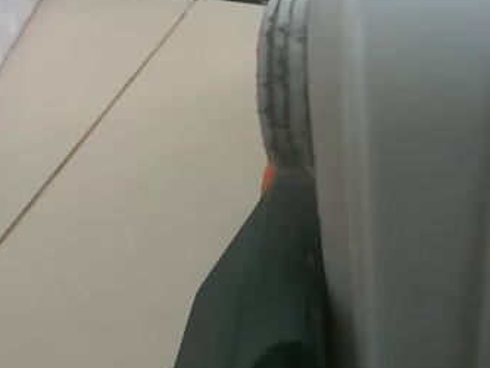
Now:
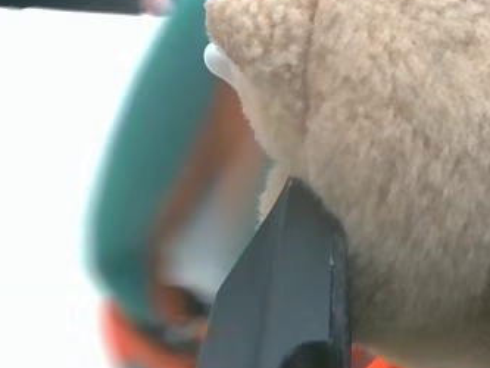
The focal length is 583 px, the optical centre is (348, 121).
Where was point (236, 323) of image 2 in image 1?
on the gripper
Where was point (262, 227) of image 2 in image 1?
on the gripper
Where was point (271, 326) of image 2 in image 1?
on the gripper
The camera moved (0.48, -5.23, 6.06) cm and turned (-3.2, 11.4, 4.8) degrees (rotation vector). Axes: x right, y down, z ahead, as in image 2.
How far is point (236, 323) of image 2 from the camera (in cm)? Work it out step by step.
Same point in image 1: it moves with the camera, so can't triangulate
Depth ≈ 6.2 cm
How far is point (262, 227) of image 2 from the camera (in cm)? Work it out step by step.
Same point in image 1: it moves with the camera, so can't triangulate
Depth ≈ 6.8 cm
